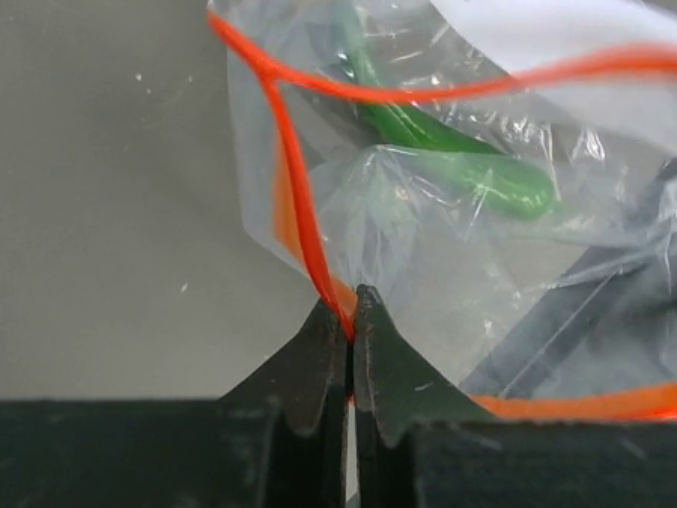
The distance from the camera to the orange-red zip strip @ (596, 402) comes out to 36 centimeters.
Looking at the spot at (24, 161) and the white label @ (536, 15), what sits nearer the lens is the spot at (24, 161).
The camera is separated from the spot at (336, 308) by 13 centimeters.
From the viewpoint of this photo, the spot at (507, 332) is 33 centimeters away.
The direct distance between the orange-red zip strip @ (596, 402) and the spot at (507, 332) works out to 8 centimeters.
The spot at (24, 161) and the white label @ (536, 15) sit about 24 centimeters from each other.
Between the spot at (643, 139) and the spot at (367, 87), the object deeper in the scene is the spot at (643, 139).
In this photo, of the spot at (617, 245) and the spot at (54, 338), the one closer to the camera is the spot at (54, 338).
